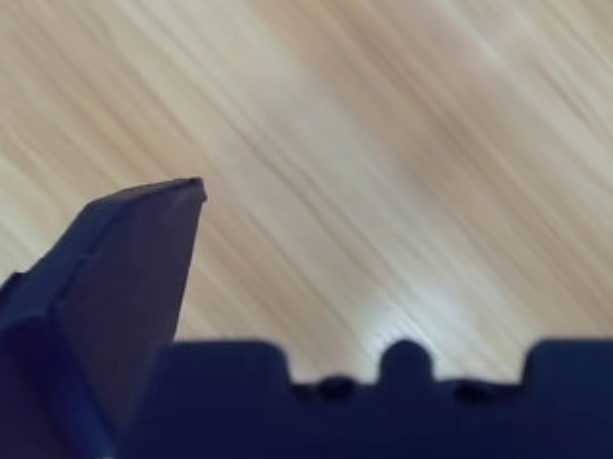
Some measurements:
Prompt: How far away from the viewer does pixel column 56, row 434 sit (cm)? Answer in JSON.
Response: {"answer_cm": 8.6}

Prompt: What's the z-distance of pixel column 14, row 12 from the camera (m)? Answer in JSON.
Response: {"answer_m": 0.332}

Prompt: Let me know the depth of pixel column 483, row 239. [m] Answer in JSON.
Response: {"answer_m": 0.308}

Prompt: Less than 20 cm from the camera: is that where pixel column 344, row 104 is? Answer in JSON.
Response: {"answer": false}

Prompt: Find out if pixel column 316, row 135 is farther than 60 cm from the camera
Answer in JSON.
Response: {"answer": false}

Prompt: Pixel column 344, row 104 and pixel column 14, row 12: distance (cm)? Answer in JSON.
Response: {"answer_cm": 18.3}

